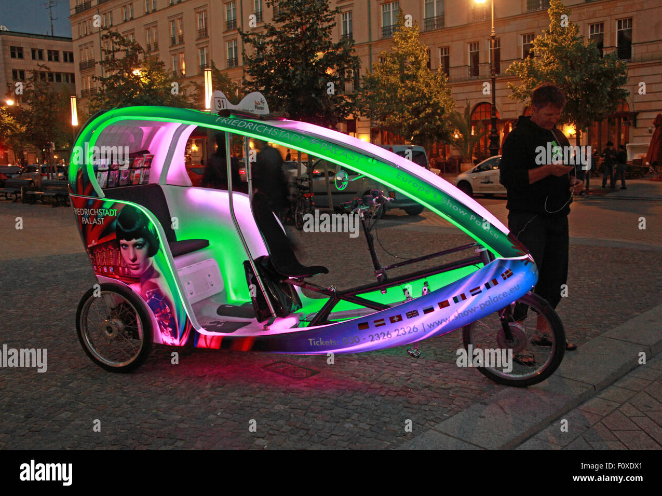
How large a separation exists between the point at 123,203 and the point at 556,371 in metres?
3.25

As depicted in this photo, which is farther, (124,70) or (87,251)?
(124,70)

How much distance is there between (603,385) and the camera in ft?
13.2

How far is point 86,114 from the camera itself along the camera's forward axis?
56.7 metres

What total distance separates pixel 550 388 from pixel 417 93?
94.0ft

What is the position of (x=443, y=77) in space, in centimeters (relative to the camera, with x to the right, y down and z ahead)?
(608, -925, 3325)

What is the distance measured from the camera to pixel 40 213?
60.3ft

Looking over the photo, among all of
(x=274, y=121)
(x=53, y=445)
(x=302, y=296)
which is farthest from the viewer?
(x=302, y=296)

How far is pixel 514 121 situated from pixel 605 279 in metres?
28.3

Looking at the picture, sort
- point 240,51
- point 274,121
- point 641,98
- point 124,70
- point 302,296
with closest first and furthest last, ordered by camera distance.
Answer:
point 274,121 → point 302,296 → point 124,70 → point 641,98 → point 240,51

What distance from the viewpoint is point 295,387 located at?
413 centimetres

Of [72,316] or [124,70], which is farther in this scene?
[124,70]

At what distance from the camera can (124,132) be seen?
500 centimetres

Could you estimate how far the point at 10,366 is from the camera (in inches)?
184

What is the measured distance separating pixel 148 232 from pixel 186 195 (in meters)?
1.10

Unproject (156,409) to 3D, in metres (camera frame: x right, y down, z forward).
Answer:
(-1.09, 1.00, 3.82)

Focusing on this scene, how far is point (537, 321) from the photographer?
3.93m

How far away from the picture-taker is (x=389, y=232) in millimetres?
11679

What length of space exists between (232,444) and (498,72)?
35.8 meters

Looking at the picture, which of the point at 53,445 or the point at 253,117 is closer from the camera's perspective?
the point at 53,445

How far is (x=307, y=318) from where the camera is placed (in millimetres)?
4305

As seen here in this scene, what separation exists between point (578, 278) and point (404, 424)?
4.43m

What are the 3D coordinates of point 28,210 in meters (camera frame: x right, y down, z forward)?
(-9.60, -1.18, 19.49)
